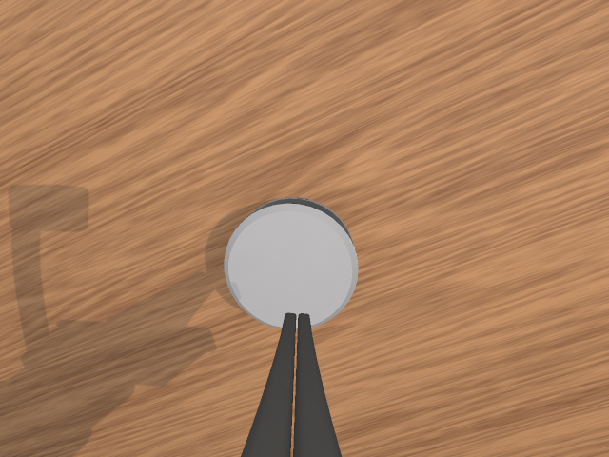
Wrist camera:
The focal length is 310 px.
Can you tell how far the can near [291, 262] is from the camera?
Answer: The can near [291, 262] sits about 7.6 inches away.
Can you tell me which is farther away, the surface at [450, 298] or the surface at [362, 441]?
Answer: The surface at [362, 441] lies farther out.
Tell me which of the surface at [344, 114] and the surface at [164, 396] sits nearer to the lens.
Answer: The surface at [344, 114] is closest.
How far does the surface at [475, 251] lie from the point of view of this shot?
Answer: It's 8.6 inches away.
